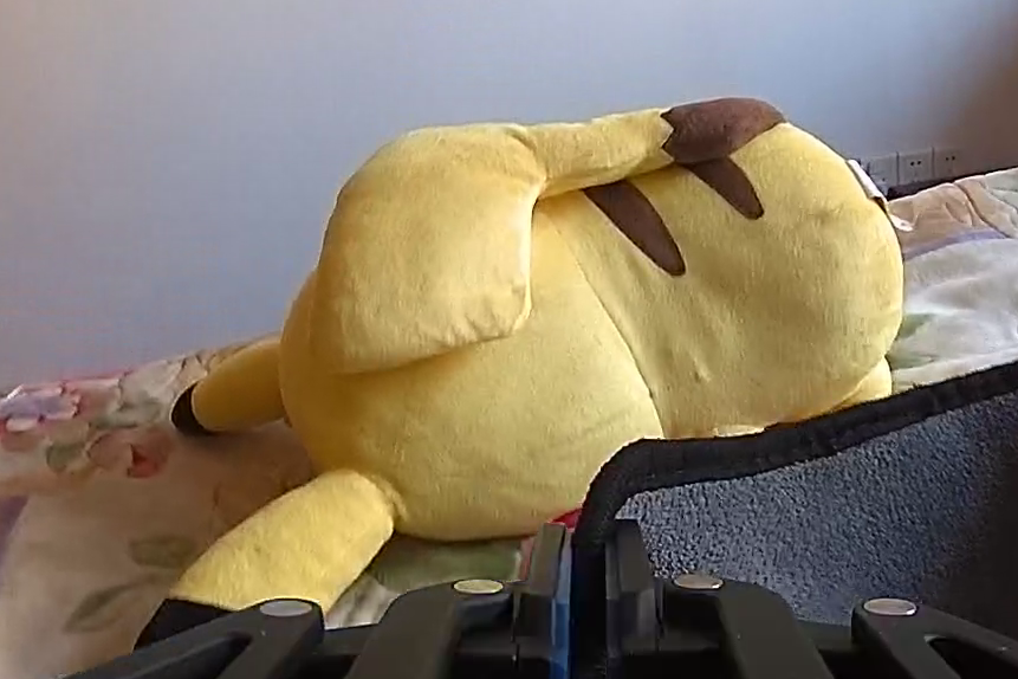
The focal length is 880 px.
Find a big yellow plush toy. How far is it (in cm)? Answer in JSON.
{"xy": [511, 306], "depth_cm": 43.4}
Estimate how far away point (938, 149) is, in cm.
160.2
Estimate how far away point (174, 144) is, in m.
1.31
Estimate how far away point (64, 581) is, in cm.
44.7
